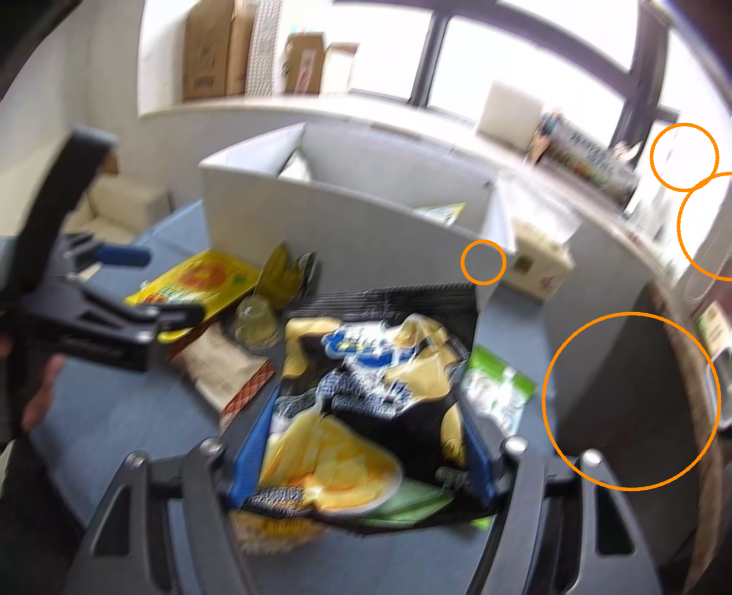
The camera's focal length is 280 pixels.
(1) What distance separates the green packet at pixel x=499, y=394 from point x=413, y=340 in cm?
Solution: 15.3 cm
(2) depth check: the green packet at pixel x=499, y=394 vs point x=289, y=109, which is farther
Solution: point x=289, y=109
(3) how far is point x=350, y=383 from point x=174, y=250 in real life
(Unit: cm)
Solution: 32.3 cm
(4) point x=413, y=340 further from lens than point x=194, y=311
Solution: no
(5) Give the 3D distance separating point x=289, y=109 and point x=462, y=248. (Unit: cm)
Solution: 45.9 cm
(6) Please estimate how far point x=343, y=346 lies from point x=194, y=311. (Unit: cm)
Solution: 11.0 cm
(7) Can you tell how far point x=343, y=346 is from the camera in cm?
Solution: 11.9 cm
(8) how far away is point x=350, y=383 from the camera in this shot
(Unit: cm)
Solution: 10.1 cm
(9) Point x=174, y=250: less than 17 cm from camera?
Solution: no
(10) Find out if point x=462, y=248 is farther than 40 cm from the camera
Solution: no
